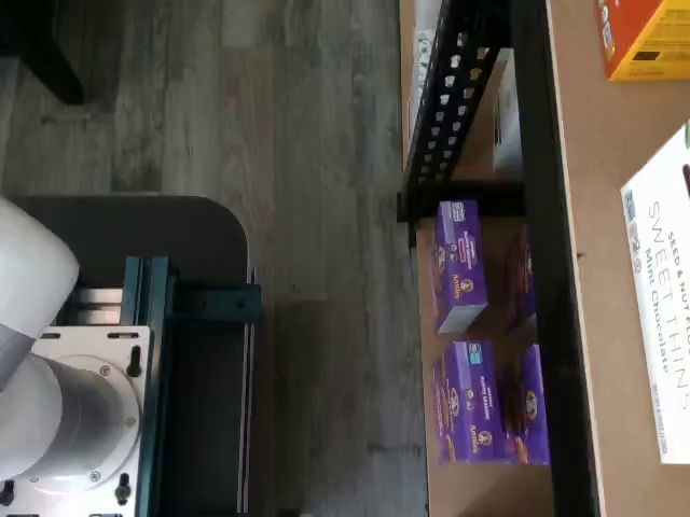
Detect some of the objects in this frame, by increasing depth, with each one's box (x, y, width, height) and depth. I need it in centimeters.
1. white box: [621, 125, 69, 338]; 30.8 cm
2. orange and yellow box: [596, 0, 94, 81]; 33.3 cm
3. purple box: [433, 341, 73, 121]; 74.6 cm
4. purple box: [431, 200, 56, 133]; 79.5 cm
5. purple box: [500, 345, 50, 120]; 80.5 cm
6. purple box: [506, 225, 31, 112]; 88.7 cm
7. white box: [493, 50, 30, 128]; 97.8 cm

